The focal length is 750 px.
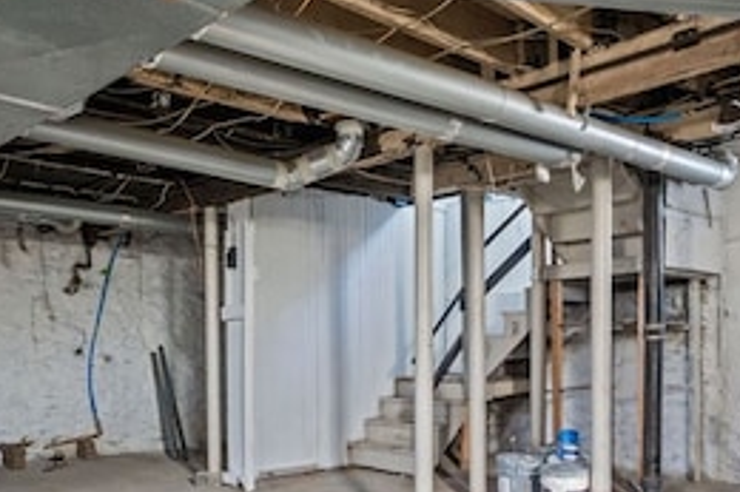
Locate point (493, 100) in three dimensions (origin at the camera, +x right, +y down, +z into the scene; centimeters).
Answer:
(48, -55, 310)

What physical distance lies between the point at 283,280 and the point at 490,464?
82.8 inches

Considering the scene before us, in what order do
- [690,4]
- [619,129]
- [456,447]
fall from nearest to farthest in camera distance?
[690,4]
[619,129]
[456,447]

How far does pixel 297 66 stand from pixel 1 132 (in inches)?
45.8

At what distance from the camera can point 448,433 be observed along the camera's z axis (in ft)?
18.0

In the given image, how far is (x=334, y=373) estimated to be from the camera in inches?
229

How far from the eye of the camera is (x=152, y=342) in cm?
702

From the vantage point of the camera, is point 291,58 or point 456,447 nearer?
point 291,58

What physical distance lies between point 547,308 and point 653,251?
0.86 meters

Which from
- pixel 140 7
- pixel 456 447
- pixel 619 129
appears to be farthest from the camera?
pixel 456 447

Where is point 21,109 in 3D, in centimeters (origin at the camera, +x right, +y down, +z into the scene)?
(-119, -45, 261)

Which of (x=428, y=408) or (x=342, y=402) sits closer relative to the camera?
(x=428, y=408)

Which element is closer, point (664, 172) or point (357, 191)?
point (664, 172)

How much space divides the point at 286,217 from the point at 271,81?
280 cm

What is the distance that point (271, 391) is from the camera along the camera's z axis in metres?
5.38

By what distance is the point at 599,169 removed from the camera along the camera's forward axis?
4300 millimetres

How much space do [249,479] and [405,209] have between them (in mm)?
2668

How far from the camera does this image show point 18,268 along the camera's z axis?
20.9 ft

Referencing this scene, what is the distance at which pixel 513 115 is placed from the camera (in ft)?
10.5

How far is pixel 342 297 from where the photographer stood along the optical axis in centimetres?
596

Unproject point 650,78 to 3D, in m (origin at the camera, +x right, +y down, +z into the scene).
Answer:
(1.15, -0.67, 3.24)

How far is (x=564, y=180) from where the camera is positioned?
4683 mm

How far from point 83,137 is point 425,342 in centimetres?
201
